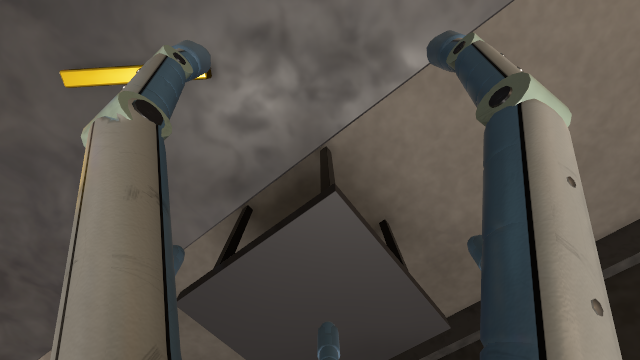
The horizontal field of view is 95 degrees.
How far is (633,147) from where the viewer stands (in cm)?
104.7

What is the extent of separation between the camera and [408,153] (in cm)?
105.2

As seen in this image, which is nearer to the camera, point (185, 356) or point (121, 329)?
point (121, 329)

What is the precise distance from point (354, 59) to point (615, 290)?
146.5 centimetres

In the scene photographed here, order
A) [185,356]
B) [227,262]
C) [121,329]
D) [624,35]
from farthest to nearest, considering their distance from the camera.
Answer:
[185,356]
[624,35]
[227,262]
[121,329]

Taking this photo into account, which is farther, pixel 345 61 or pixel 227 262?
pixel 227 262

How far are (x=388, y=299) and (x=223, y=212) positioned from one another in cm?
55.9

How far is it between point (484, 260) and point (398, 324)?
772 mm

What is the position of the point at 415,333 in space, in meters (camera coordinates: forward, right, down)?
(0.733, 0.239, 0.384)

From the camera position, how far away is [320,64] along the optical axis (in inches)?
8.19

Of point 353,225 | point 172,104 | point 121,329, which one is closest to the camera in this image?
point 121,329

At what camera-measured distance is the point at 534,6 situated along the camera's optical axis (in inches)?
34.39

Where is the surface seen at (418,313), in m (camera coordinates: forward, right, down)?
(0.707, 0.238, 0.322)

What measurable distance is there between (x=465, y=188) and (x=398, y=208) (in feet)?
0.850

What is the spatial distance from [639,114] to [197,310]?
151.5 cm

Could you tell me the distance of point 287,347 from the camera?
75.1cm

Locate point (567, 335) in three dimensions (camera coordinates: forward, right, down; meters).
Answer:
(0.035, 0.029, 0.018)

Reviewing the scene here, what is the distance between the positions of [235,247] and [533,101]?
927 mm

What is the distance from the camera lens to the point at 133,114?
6.5 centimetres

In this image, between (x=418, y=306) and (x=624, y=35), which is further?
(x=624, y=35)

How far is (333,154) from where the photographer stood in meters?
1.052

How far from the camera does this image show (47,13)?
195 millimetres

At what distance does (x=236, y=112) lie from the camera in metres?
0.221
